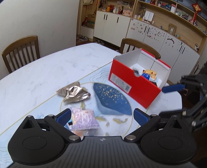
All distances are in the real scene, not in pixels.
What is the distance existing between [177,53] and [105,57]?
5.692 feet

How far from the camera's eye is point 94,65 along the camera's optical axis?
488mm

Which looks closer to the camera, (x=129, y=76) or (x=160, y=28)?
(x=129, y=76)

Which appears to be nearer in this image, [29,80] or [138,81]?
[138,81]

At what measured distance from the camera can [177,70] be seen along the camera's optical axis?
153.7 centimetres

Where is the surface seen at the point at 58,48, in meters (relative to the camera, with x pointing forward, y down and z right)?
(1.160, -0.509, -0.606)

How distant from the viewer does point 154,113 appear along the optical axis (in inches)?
13.13

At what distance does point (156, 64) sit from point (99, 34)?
2.336 meters

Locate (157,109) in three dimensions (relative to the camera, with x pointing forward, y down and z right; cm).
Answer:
(34.9, 10.0, 22.9)

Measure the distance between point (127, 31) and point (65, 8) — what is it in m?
1.469

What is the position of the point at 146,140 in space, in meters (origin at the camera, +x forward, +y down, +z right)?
(0.053, 0.037, 0.029)

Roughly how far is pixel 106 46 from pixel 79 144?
272.8cm

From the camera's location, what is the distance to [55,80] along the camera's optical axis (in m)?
0.372

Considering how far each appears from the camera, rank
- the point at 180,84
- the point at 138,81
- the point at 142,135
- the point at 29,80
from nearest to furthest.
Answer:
the point at 142,135 < the point at 180,84 < the point at 138,81 < the point at 29,80

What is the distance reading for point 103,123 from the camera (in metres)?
0.282

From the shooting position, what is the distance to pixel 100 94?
36.4cm

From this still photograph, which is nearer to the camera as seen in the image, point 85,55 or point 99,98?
point 99,98

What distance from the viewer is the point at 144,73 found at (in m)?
0.457

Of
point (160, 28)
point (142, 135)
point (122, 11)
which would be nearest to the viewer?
point (142, 135)

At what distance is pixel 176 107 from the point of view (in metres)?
0.372

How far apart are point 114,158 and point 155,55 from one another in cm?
102.0

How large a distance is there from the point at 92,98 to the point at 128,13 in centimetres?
231.4

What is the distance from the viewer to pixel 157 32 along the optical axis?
4.825 feet
